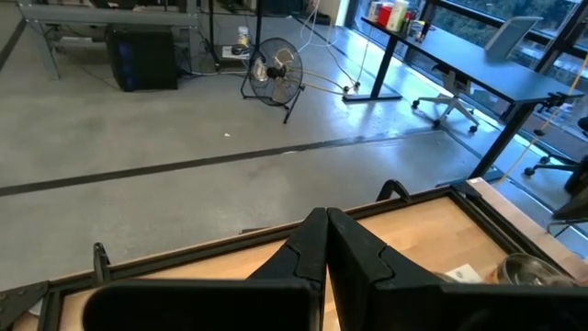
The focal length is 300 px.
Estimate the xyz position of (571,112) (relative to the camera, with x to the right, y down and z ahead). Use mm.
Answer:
(2323, -471, 2486)

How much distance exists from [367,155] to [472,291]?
2418 millimetres

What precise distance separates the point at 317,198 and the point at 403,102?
6.455 feet

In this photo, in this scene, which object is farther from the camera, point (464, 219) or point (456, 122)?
point (456, 122)

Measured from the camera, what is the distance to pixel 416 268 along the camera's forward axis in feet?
0.21

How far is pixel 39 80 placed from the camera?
2.33 metres

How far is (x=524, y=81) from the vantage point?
201.5cm

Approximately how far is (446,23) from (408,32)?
5.229ft

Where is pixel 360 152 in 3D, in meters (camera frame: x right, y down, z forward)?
(0.518, -0.132, 2.420)

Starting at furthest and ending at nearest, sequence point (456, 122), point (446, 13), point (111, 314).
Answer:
1. point (446, 13)
2. point (456, 122)
3. point (111, 314)

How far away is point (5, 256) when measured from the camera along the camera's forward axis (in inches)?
49.67

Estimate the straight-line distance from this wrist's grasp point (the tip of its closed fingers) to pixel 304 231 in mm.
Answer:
27

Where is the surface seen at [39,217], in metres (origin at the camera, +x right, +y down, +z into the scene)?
(-1.252, 0.238, 1.428)

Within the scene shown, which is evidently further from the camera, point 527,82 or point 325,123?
point 325,123

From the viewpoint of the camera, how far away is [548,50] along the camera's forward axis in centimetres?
272.1

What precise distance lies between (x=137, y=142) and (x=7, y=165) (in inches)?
25.99

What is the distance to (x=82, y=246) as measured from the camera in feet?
4.42

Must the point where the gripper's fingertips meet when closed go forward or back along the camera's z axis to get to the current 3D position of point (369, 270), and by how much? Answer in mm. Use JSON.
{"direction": "back", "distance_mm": 48}

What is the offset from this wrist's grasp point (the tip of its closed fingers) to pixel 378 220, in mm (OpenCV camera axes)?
(178, 101, 578)

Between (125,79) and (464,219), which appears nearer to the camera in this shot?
(464,219)

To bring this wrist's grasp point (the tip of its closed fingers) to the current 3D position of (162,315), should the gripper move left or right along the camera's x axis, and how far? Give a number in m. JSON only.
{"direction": "left", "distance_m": 0.027}

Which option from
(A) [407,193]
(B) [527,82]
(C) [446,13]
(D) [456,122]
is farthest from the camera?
(C) [446,13]

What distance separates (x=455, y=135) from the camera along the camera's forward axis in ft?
9.46

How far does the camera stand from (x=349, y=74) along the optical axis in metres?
3.57

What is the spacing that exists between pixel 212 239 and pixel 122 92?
1670mm

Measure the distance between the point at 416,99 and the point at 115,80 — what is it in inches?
116.76

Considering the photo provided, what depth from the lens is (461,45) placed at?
8.213 feet
